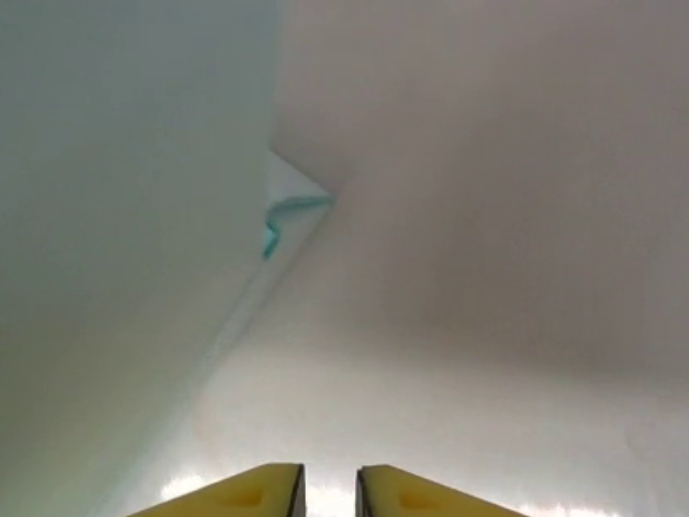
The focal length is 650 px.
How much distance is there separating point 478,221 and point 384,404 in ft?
0.131

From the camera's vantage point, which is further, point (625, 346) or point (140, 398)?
point (140, 398)

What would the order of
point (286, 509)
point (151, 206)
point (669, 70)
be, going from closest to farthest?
point (286, 509), point (669, 70), point (151, 206)

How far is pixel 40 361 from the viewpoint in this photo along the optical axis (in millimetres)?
162

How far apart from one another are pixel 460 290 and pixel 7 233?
10.9cm

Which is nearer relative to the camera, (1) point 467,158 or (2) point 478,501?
(2) point 478,501

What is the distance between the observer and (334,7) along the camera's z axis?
11.9 centimetres

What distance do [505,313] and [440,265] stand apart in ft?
0.048

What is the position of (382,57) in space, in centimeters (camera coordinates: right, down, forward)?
(0.7, -3.6, 11.9)

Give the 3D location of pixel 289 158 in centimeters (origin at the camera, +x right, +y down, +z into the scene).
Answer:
(-1.0, -1.9, 12.5)

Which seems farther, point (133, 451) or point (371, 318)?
point (133, 451)

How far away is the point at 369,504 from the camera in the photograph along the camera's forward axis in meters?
0.081

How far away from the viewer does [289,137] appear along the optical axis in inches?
4.88

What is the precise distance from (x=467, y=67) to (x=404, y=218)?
0.095 ft

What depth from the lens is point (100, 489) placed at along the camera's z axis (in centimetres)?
17.1

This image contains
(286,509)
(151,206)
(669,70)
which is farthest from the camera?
(151,206)

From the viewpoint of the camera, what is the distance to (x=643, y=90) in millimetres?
111

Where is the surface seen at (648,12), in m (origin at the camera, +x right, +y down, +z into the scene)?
(0.050, -0.041, 0.109)

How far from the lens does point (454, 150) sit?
119mm

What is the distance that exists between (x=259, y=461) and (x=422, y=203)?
6.3 cm

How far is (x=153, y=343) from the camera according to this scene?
160 millimetres

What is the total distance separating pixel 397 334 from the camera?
0.126m
